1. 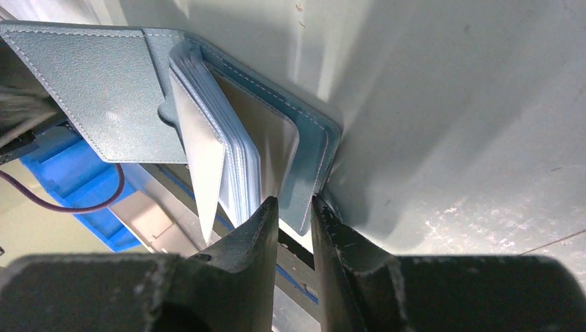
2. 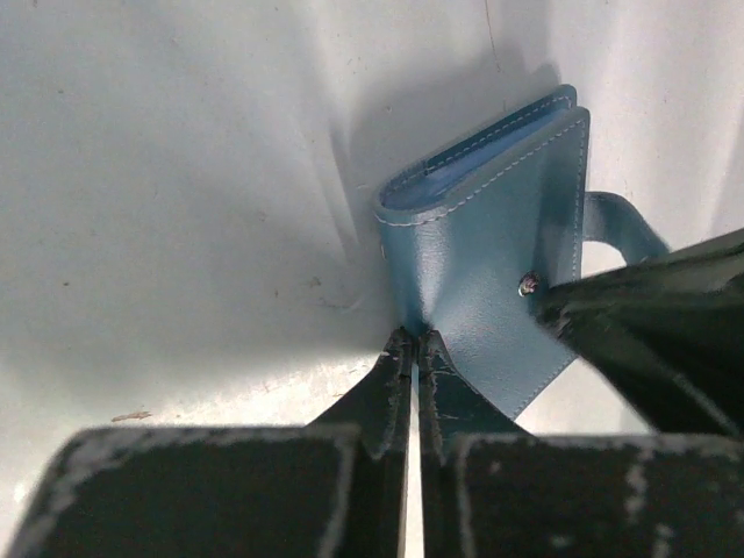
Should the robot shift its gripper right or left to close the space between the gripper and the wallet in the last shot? right
